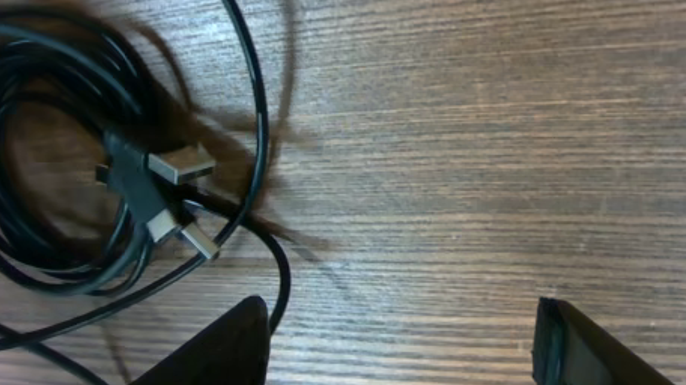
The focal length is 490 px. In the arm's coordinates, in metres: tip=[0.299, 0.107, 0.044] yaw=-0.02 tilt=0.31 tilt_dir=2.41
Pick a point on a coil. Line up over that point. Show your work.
Coil: at (36, 175)
Going straight down, the gripper lands at: (453, 217)
Offset right in the picture ≈ -0.164 m
Offset up in the picture ≈ 0.000 m
Picture right, in the arm's axes = (cos(yaw), sin(yaw)) = (cos(-0.02), sin(-0.02)) = (1.000, -0.020)
Picture up, in the arm's axes = (-sin(yaw), cos(yaw)) = (0.020, 1.000)
Move = offset right × picture right + offset up × picture up = -0.164 × (1.000, -0.020) + 0.000 × (0.020, 1.000) = (-0.164, 0.003) m
Goal = tip + move = (0.299, 0.107) + (-0.164, 0.003) = (0.135, 0.110) m
Distance to move = √((-0.164)² + 0.003²) = 0.164 m
Lined up already (within 0.02 m)? 0.164 ≥ 0.02, so no
